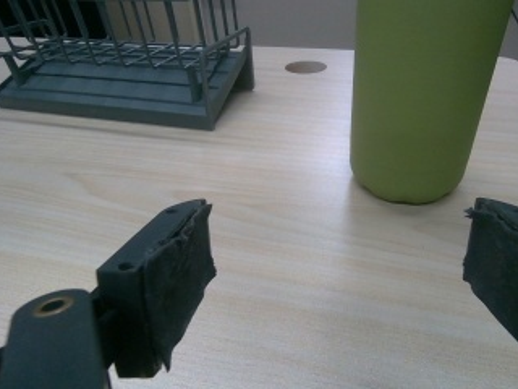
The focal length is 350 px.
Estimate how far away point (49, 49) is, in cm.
35.5
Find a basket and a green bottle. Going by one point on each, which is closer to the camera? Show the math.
Basket: at (141, 60), depth: about 33.1 cm
Green bottle: at (428, 41), depth: about 15.1 cm
Depths: 15.1 < 33.1
Closer: green bottle
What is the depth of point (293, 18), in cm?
153.2
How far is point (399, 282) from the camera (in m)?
0.162
